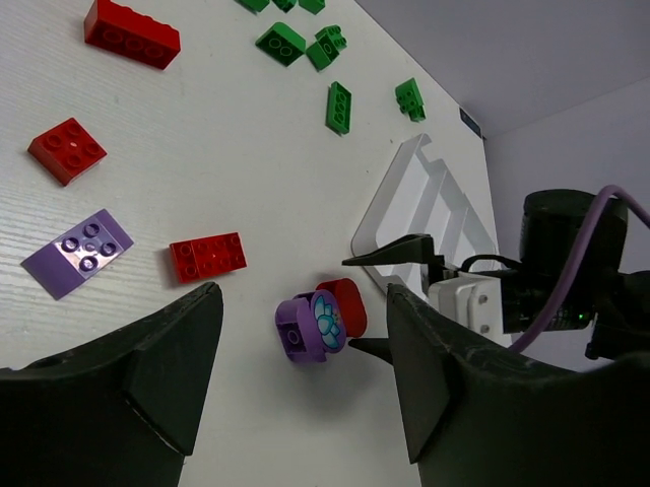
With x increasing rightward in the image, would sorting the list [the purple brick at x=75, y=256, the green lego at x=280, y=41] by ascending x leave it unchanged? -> yes
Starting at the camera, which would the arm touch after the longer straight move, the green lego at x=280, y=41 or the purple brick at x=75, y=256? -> the green lego
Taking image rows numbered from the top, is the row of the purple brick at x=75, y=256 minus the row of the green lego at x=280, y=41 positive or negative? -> positive
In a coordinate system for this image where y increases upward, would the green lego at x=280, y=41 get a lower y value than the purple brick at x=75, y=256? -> no
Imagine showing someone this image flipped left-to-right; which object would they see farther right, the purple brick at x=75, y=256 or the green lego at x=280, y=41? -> the purple brick
